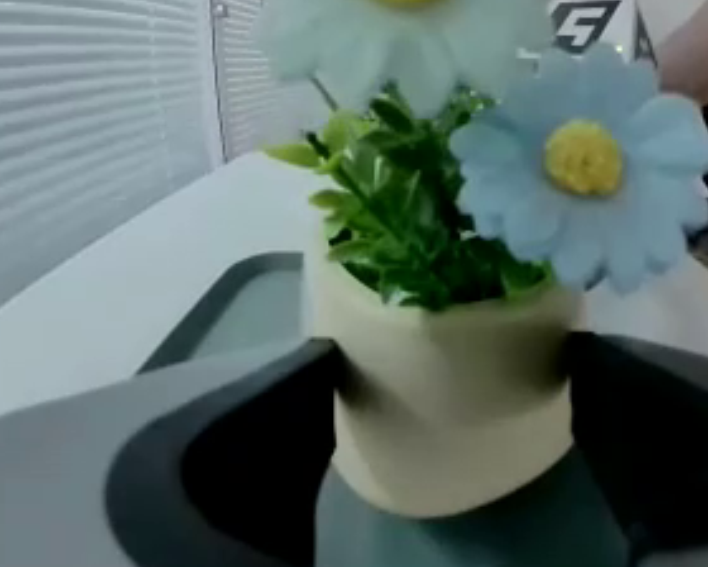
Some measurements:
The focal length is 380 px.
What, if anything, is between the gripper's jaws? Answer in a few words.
A cream-coloured plant pot
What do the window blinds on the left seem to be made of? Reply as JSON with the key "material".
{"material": "plastic or metal slats"}
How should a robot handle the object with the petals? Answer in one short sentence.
Grip it gently by its base, keep it upright, and avoid crushing the petals.
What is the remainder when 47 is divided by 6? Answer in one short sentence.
The remainder is 5.
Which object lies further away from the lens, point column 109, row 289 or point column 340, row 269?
point column 109, row 289
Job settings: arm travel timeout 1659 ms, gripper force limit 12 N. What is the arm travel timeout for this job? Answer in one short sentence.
The arm travel timeout is 1659 ms.
